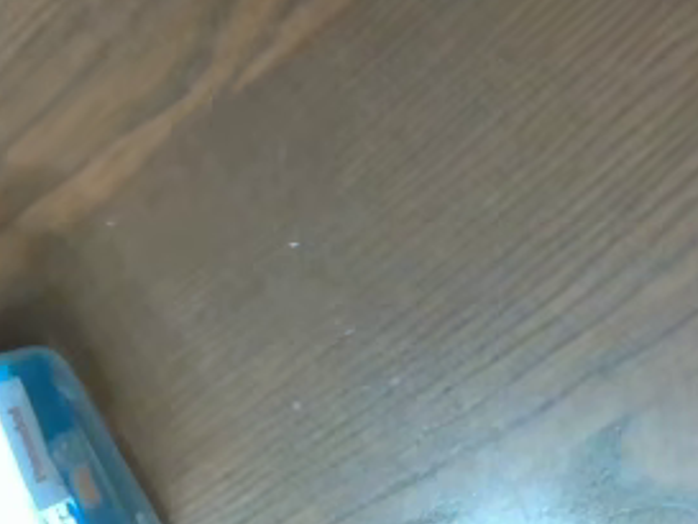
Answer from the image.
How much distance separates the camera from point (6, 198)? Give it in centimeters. 35.3 cm
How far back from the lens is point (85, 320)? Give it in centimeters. 34.9 cm
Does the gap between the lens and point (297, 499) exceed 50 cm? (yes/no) no
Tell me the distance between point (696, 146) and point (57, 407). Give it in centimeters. 25.8 cm
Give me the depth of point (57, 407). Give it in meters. 0.332 m
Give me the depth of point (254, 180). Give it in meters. 0.323 m
